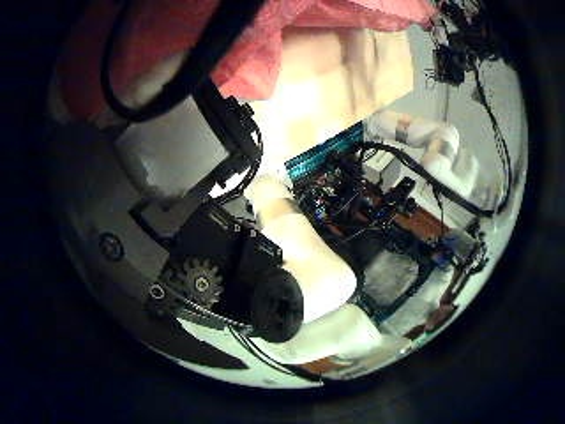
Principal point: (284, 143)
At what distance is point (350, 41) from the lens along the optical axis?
26.6cm

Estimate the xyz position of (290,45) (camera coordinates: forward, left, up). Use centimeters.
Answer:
(22.5, -1.1, 19.3)

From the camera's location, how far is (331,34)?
243mm

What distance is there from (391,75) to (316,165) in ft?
1.397

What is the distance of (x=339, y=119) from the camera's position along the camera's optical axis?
335mm

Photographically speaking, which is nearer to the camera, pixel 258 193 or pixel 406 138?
pixel 258 193

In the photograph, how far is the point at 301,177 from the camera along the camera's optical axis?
0.420 meters

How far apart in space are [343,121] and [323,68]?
14.9 centimetres

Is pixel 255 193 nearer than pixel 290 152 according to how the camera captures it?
Yes

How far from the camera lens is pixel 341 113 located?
33.1cm

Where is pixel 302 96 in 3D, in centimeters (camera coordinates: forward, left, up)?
(27.5, -3.9, 10.0)

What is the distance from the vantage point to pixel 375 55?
0.308m

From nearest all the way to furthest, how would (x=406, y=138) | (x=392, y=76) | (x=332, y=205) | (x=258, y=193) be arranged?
(x=258, y=193) < (x=406, y=138) < (x=392, y=76) < (x=332, y=205)

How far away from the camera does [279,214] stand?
0.214 m

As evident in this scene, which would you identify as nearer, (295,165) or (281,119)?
(281,119)

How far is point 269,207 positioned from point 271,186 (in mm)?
57

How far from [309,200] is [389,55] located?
0.658m

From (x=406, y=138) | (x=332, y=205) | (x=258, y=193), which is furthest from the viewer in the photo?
(x=332, y=205)

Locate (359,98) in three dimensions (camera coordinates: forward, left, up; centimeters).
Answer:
(33.6, -21.1, 12.7)

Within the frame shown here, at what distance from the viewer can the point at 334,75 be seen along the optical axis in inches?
11.17

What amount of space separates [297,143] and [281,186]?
10.4cm

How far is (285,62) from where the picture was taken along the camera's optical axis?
0.775 feet

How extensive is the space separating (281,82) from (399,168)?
1.551 m
